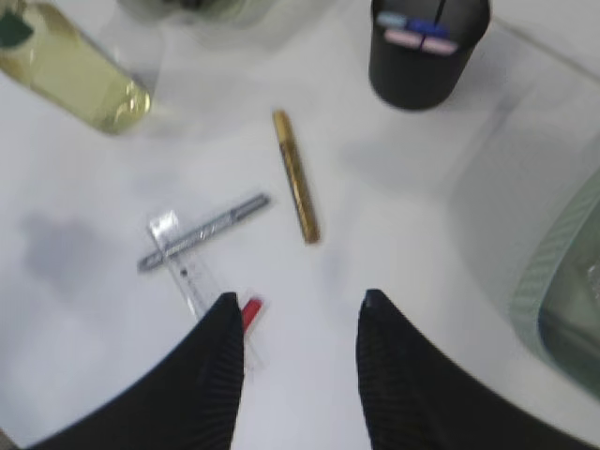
### Work out how far the point at [381, 214] is from the camera's viewpoint. Measure in meters. Round it.
About 0.40 m

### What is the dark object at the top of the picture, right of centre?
A black cup holding pens.

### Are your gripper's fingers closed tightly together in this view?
No, they're apart.

### Is the gold glue pen at pixel [295, 176] more remote from the camera than the pen holder at pixel [426, 66]? (Y/N)
Y

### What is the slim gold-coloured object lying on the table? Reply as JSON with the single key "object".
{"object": "gold pen"}

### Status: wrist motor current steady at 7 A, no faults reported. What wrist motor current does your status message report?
The wrist motor current is 7 A.

